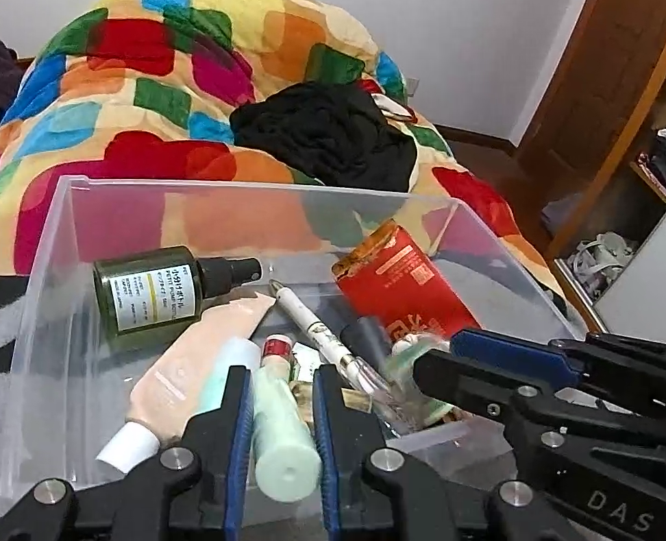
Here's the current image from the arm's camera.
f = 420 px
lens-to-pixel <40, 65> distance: 0.532 m
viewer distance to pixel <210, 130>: 0.642 m
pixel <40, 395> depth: 0.113 m
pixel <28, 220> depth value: 0.318 m
